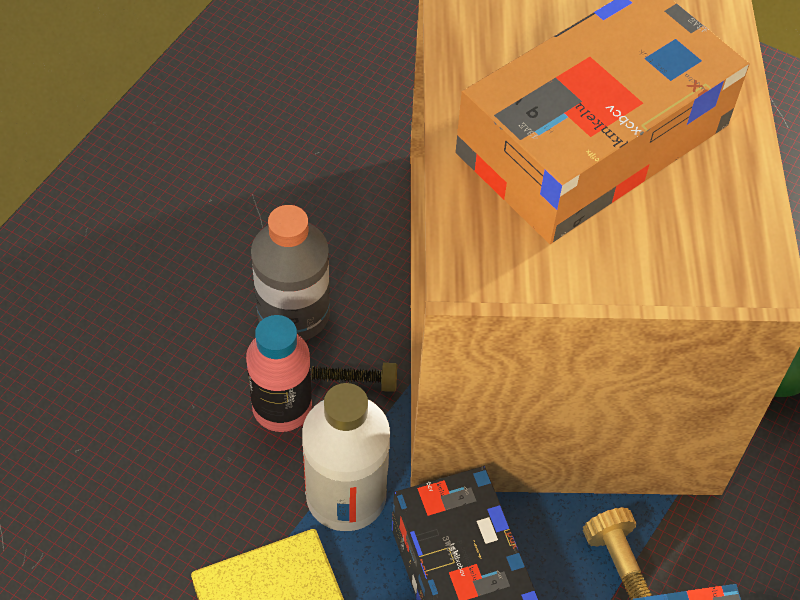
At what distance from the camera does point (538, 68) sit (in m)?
0.888

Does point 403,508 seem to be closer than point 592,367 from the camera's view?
No

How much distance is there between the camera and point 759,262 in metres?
0.889

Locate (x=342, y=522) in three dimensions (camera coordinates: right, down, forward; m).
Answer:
(-0.043, 0.165, 1.036)

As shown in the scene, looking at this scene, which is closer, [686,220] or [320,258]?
[686,220]

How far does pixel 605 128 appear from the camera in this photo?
0.863m

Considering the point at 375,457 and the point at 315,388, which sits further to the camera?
the point at 315,388

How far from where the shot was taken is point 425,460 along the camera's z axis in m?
1.026

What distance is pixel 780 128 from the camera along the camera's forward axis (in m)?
1.280

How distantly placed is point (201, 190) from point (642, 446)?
0.456 metres

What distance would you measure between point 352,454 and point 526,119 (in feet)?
0.861

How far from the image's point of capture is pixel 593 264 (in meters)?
0.884

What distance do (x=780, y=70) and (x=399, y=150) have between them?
37.5 centimetres

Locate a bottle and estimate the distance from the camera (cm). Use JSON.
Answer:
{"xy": [346, 459], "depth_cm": 96.1}

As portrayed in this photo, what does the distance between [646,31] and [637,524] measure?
1.238ft

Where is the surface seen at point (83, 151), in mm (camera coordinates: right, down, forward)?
(-281, -132, 1240)

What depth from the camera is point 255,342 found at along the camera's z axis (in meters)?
1.031

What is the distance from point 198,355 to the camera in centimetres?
113.0
